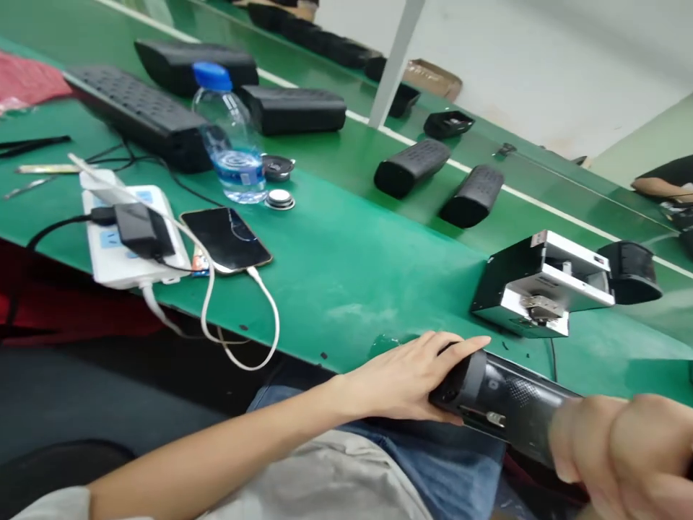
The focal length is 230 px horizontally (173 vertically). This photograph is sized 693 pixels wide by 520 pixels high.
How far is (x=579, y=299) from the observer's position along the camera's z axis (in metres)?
0.31

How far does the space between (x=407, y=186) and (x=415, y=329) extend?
38.2 centimetres

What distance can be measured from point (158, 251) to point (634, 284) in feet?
2.83

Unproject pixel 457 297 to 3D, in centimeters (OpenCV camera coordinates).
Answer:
(21.1, 9.4, 39.8)

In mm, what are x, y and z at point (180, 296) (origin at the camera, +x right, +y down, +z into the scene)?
(-211, 64, 340)

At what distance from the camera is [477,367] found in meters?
0.23

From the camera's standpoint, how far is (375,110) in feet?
2.15

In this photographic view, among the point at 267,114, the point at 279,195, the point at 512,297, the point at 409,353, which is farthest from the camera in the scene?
the point at 267,114

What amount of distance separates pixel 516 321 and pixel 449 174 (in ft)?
1.91

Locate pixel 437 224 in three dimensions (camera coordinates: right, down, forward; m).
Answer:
(0.220, -0.112, 0.515)

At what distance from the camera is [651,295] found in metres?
0.39

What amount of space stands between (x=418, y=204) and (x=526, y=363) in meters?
0.48

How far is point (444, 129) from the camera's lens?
788 mm

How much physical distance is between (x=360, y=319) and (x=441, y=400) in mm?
162

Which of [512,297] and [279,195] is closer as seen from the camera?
[512,297]

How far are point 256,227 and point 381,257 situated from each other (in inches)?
9.02

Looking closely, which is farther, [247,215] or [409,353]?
[247,215]

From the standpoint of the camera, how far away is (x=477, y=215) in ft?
1.47

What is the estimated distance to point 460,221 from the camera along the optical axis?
18.57 inches

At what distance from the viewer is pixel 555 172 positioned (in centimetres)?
93.6

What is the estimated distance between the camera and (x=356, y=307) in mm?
355

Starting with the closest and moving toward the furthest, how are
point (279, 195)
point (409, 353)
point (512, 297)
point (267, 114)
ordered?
point (409, 353) → point (512, 297) → point (279, 195) → point (267, 114)
